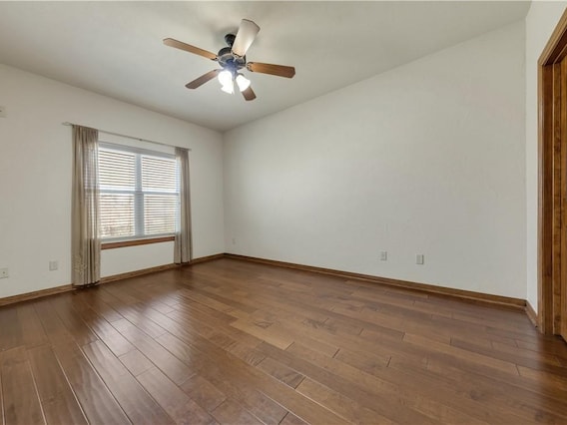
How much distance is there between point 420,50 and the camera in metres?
2.60

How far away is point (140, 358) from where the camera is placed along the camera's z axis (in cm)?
160

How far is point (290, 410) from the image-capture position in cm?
117

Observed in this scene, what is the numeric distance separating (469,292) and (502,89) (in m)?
2.06

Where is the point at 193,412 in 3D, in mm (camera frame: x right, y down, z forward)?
(-451, 997, 1162)

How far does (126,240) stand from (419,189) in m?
4.20

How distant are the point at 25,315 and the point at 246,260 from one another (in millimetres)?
2970

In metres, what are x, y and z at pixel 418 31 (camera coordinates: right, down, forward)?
(1.31, -1.76, 2.30)

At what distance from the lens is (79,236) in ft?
10.0

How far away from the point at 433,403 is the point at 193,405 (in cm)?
123

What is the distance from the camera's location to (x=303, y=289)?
2927 mm

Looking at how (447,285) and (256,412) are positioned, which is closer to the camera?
(256,412)

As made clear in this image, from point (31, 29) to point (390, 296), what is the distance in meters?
4.37

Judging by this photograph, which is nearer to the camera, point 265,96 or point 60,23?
point 60,23

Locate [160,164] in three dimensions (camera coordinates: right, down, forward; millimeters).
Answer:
(-2167, -851, 4083)

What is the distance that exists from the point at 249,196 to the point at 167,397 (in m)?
3.66

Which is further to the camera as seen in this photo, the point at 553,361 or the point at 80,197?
the point at 80,197

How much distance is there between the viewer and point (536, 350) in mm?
1626

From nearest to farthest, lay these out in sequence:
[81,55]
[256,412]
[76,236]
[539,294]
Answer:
[256,412] < [539,294] < [81,55] < [76,236]

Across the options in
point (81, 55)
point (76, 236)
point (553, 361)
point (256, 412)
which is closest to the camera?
point (256, 412)

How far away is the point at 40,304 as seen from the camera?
2558mm

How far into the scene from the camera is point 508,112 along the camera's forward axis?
230cm

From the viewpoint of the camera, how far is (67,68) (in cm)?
266
